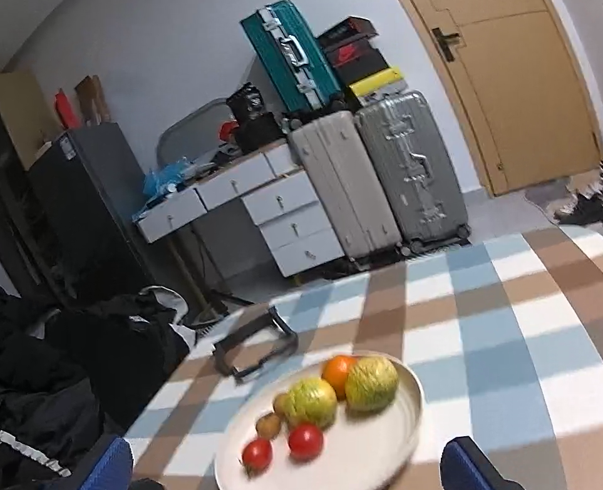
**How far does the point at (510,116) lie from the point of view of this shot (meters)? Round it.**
About 1.99 m.

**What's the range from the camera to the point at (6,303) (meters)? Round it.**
Somewhere near 0.73 m.

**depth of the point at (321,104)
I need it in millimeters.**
I'd say 1767 mm.

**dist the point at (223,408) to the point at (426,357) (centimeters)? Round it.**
Around 25 cm.

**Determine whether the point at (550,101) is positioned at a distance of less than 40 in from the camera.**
No.

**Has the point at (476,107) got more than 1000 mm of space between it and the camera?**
Yes.

